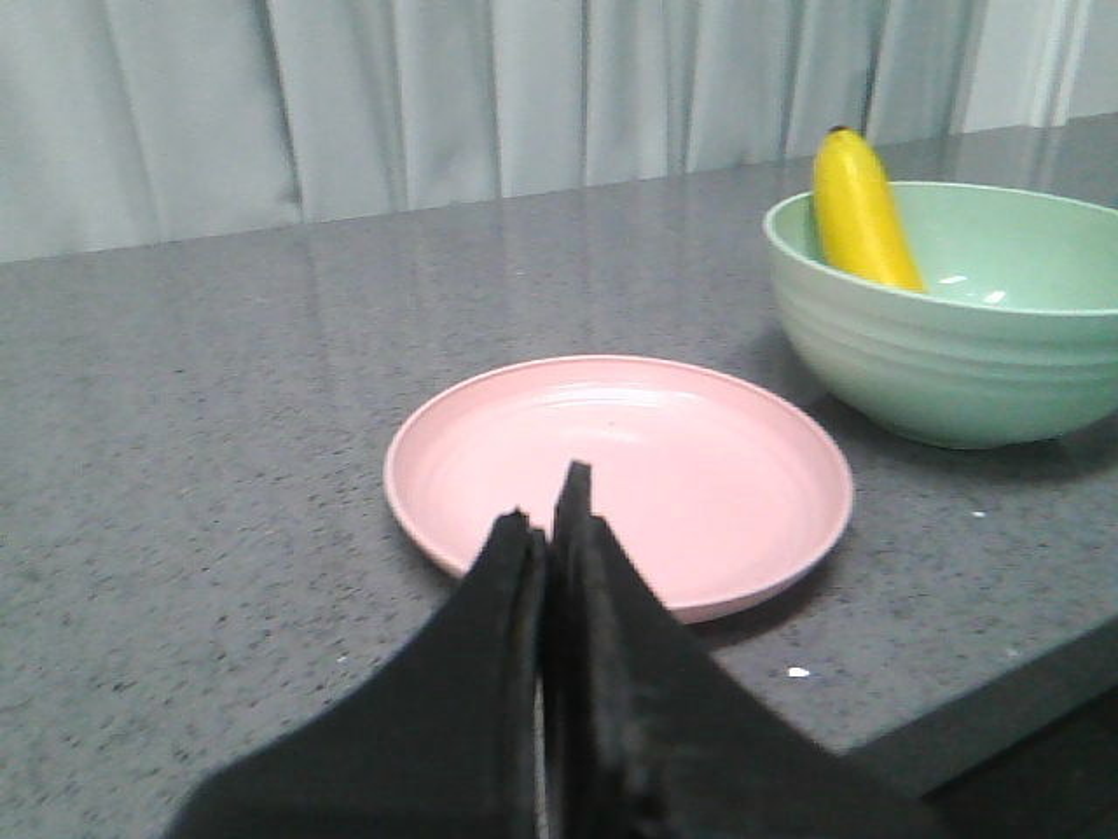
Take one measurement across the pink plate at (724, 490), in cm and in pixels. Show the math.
Physical size: about 19.0 cm
Opposite edges: (396, 434), (845, 525)
Apparent size = sqrt((845 - 396)^2 + (525 - 434)^2) = 458 px
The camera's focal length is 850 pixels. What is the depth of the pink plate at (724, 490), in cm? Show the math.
Depth = focal length * physical size / apparent size = 850 * 19.0 / 458 = 35.3 cm
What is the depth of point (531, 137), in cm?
82.8
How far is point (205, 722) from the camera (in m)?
0.275
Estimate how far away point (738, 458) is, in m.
0.396
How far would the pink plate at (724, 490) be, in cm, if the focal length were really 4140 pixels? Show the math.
Depth = focal length * physical size / apparent size = 4140 * 19.0 / 458 = 171.7 cm
